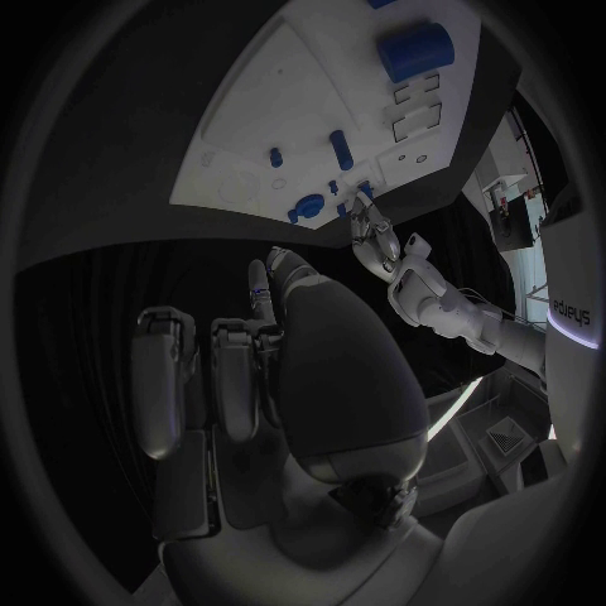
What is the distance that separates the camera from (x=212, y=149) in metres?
0.142

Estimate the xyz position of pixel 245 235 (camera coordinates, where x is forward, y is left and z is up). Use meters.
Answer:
(0.386, 0.129, 0.130)

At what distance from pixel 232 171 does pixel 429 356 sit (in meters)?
1.290

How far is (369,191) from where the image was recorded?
0.967 ft

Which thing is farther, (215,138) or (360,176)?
(360,176)

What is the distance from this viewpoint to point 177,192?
0.174 m

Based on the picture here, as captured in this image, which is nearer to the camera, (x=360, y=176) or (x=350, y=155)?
(x=350, y=155)

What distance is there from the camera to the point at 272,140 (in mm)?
146

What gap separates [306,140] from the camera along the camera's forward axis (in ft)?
0.518

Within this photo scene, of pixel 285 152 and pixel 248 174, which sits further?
pixel 248 174

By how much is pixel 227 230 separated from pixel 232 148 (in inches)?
8.37

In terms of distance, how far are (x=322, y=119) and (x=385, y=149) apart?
0.464 ft

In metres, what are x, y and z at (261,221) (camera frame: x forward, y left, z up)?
(0.350, 0.080, 0.142)

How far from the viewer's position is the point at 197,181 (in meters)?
0.174

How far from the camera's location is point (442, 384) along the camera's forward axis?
0.929m

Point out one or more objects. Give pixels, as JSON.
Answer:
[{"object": "board", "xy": [303, 102]}]

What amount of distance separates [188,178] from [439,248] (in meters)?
1.409

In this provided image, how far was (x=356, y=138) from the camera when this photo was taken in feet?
0.543
